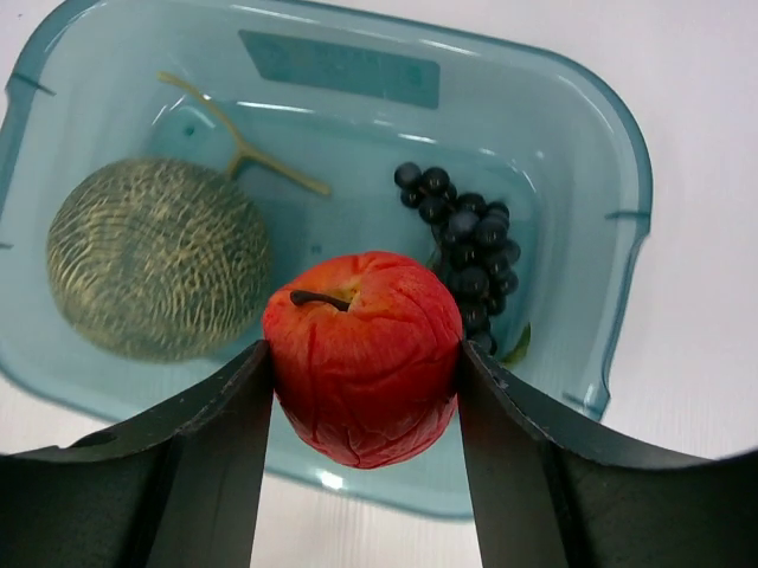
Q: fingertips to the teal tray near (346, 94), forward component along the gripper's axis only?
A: Around 0.219 meters.
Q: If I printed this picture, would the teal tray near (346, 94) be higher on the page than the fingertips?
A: Yes.
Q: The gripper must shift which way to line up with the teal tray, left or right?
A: Left.
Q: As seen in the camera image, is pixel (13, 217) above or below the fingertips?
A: Above.
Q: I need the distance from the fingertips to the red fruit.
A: Around 0.027 meters.
